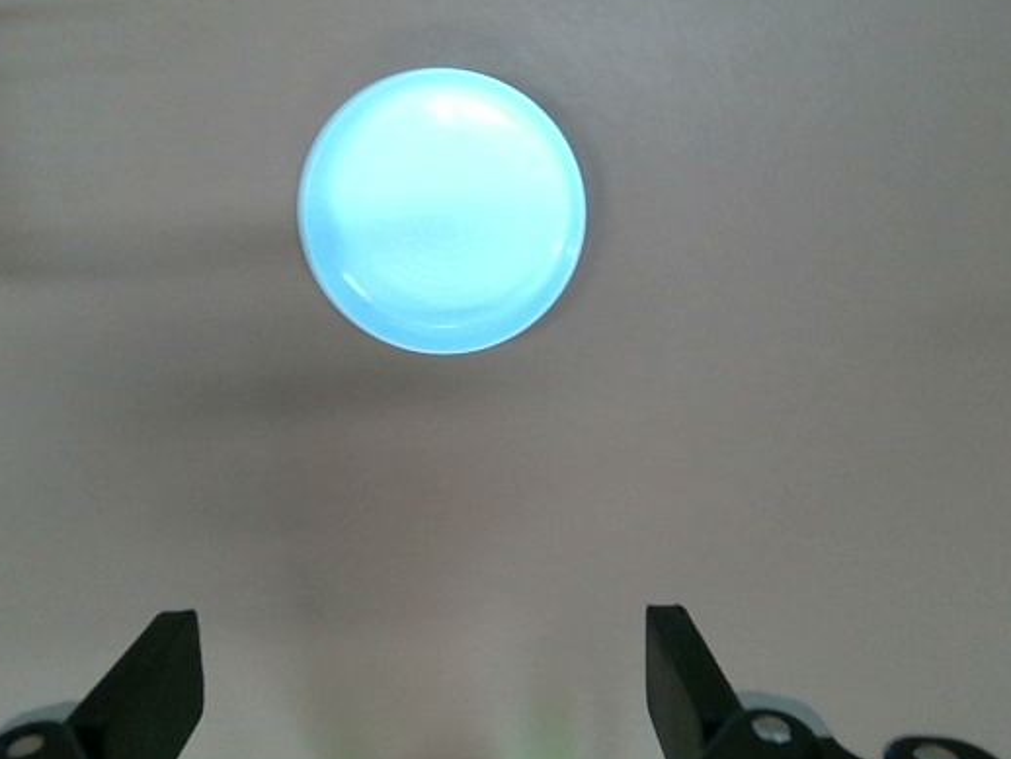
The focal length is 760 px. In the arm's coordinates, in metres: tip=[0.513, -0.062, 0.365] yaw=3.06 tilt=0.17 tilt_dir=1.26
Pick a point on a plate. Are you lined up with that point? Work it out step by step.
Plate: pixel (444, 207)
Spot straight below the gripper: (472, 286)
Offset right in the picture ≈ -0.018 m
Offset up in the picture ≈ 0.054 m
Picture right, in the arm's axes = (cos(yaw), sin(yaw)) = (cos(3.06), sin(3.06)) = (-0.997, 0.082)
Picture up, in the arm's axes = (-sin(yaw), cos(yaw)) = (-0.082, -0.997)
Move = offset right × picture right + offset up × picture up = -0.018 × (-0.997, 0.082) + 0.054 × (-0.082, -0.997) = (0.014, -0.055) m
Target = tip + move = (0.513, -0.062) + (0.014, -0.055) = (0.527, -0.117) m
Length of the move = √(0.014² + (-0.055)²) = 0.057 m
Lined up (within 0.02 m)? 0.057 ≥ 0.02, so no
